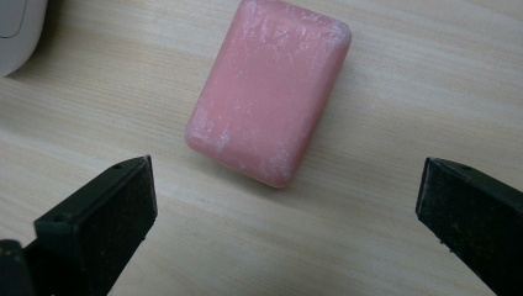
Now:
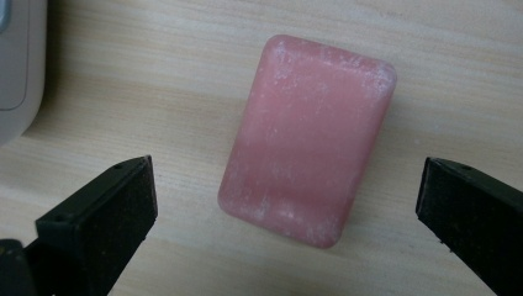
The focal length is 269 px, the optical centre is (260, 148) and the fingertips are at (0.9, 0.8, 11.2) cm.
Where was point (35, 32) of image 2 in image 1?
out of view
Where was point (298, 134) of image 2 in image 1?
[260, 75]
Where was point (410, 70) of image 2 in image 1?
[368, 43]
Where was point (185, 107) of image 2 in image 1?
[169, 64]
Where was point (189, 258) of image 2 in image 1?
[159, 208]
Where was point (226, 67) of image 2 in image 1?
[210, 30]
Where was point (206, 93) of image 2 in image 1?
[189, 51]
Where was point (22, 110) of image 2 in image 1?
[19, 40]
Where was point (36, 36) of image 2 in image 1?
out of view
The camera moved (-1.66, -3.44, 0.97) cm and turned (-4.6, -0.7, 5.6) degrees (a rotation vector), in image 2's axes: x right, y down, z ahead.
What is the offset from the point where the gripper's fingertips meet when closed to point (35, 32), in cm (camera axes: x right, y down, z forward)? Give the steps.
In image 1: out of view, so can't triangulate
Depth by eye ~ 12.6 cm
Right of the camera ~ -10.7 cm
Down from the camera ~ -5.5 cm
Offset = (right, down, depth) - fingertips = (-10.7, -5.5, 12.6) - (0.9, 0.8, 11.2) = (-11.6, -6.3, 1.4) cm
Would closing now pinch that exact spot? no
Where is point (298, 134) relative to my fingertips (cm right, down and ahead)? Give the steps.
In image 1: (260, 75)
Lens distortion: small
With the camera's turn undone = (260, 75) rotated by (4.6, 0.7, -5.6) degrees = (255, 51)
Shift in y = 51 - 134 = -83 px
Pixels from centre = 51 - 148 = -97 px
Depth = (focal length * move down - pixels from centre * move ahead) / shift = (269 * (-3.44) - (-97) * 0.97) / (-83) = (-925.36 - (-94.09)) / (-83) = -831.27 / (-83) = 10.0 cm
Right of the camera = (x - centre x) * depth / focal length = (298 - 260) * 10.0 / 269 = 1.4 cm
Down from the camera = (y - centre y) * depth / focal length = (134 - 148) * 10.0 / 269 = -0.5 cm
Offset = (right, down, depth) - fingertips = (1.4, -0.5, 10.0) - (0.9, 0.8, 11.2) = (0.5, -1.3, -1.2) cm
Would closing now pinch that exact spot? maybe
